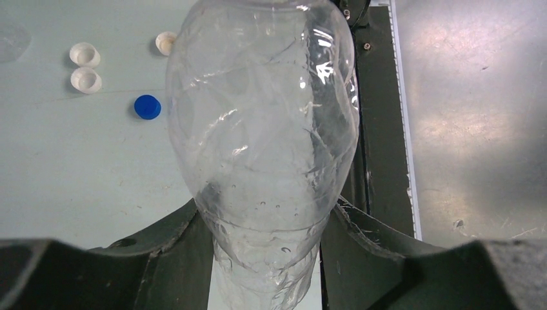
### How distant is point (448,30) from point (466,172)? [centimetres] No need to be exact. Say it as you would aloud.
twenty-two centimetres

### Which one is less deep in the scene, point (39,201) or point (448,30)?
point (39,201)

### depth of point (452,112)
[centimetres] No need to be exact. Say it as you would aloud.
forty centimetres

### Can you tell how far point (466,172) is from the camera? [centimetres] No need to be exact. Say it as you would aloud.
thirty-eight centimetres

### If I drew a straight line from point (473,92) to point (452,112), how long would it be? [centimetres] No need to be exact. Say it as you would aloud.
five centimetres

### Let me know whether point (473,92) is farther from the camera than 21 centimetres. Write 1 for yes and 0 for no.
1

### Estimate depth: point (387,99). [centimetres] No need to be exact. Say it as you would aloud.
thirty-nine centimetres

### Depth to point (444,19), please. [centimetres] No need to be exact. Say it as you would aloud.
forty-three centimetres

